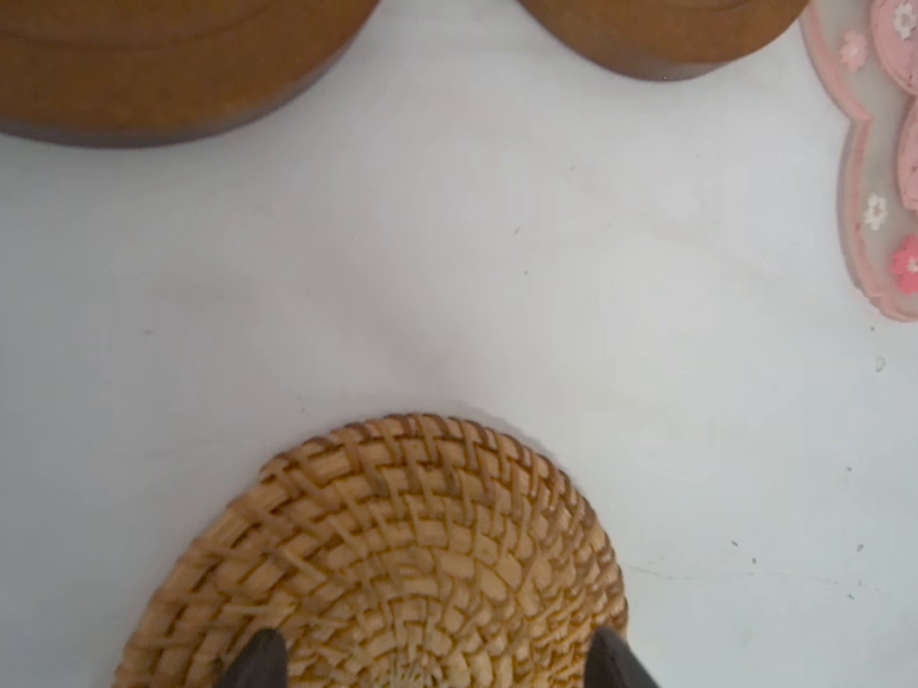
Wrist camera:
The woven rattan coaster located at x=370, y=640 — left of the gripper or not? Yes
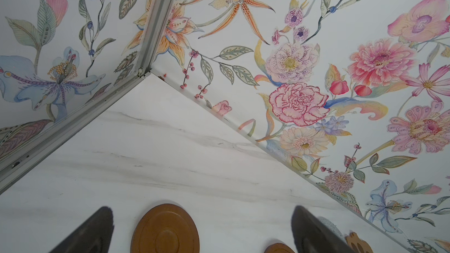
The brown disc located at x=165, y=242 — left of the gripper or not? Yes
